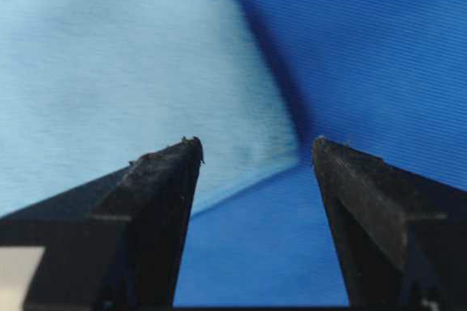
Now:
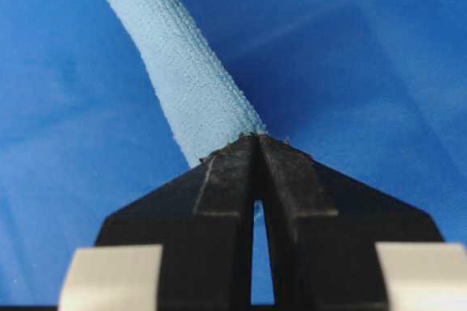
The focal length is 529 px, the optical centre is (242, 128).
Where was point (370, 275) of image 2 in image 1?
on the gripper
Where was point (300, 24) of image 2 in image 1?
out of view
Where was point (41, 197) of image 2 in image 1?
out of view
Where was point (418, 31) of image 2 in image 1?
out of view
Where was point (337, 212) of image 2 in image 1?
on the gripper
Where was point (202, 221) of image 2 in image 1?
on the gripper
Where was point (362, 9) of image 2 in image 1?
out of view
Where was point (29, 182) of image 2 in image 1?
out of view
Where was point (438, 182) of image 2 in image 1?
out of view
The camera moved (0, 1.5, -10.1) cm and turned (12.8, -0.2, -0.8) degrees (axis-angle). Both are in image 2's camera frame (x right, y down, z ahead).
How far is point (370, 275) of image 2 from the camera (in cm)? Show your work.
Same point in image 1: it moves with the camera, so can't triangulate
Depth by eye ≈ 7.7 cm
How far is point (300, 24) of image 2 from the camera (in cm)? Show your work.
Same point in image 1: out of view, so can't triangulate
Depth by eye ≈ 34.8 cm
